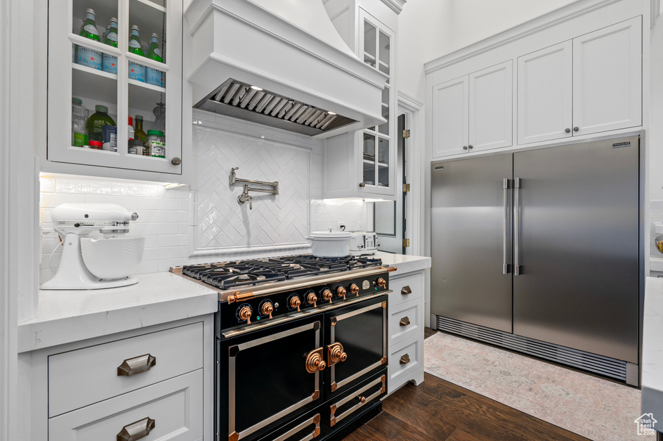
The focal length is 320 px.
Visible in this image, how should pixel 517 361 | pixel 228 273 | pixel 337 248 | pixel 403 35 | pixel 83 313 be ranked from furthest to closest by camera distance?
pixel 403 35 > pixel 517 361 > pixel 337 248 > pixel 228 273 > pixel 83 313

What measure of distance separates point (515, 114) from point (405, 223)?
4.54ft

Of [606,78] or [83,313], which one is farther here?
[606,78]

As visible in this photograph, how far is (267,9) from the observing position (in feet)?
5.03

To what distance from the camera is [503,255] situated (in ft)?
9.30

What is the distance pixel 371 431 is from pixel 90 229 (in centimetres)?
171

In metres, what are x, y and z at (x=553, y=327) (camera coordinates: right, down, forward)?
(1.79, 0.86, 2.59)

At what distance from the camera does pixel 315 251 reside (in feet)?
7.06

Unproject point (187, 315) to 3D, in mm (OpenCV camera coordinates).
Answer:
(-520, 343, 1163)

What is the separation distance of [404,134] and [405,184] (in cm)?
54

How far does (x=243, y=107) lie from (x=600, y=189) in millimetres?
2604

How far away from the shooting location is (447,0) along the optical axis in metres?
3.69

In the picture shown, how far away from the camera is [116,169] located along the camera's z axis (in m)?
1.36

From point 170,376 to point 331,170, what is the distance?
1730 mm

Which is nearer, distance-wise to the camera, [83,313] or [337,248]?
[83,313]

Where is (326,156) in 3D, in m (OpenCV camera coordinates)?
(-0.04, -0.51, 2.53)

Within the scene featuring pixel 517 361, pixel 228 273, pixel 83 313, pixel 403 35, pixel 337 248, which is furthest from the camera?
pixel 403 35

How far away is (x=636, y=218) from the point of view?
7.38 feet

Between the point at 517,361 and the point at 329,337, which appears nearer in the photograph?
the point at 329,337

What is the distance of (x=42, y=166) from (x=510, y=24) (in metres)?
3.99

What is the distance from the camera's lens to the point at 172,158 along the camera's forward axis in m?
1.50

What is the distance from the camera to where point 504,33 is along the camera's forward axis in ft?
9.46

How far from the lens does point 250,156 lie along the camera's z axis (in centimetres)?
212
